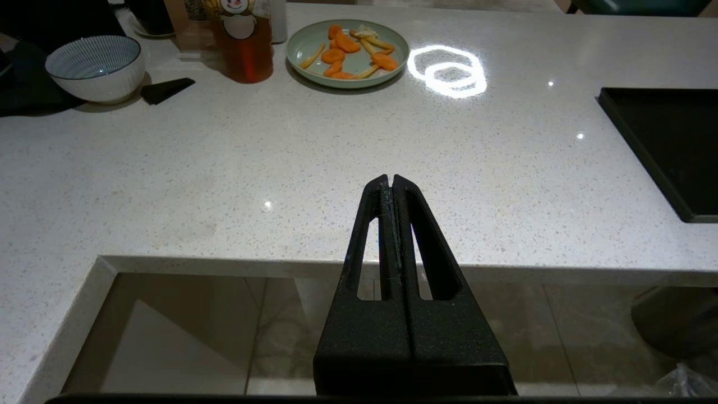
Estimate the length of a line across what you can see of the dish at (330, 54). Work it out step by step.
Physical span: about 19.9 cm
Endpoints: (286, 54), (408, 54)
Span in the image = 408 - 286 = 122 px
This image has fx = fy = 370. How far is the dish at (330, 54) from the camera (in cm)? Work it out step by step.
Depth = focal length * physical span / span in the image = 370 * 19.9 / 122 = 60.4 cm
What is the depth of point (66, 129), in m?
0.480
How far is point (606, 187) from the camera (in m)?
0.445
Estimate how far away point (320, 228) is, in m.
0.392
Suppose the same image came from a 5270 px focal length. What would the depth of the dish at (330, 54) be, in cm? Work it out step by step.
Depth = focal length * physical span / span in the image = 5270 * 19.9 / 122 = 859.6 cm
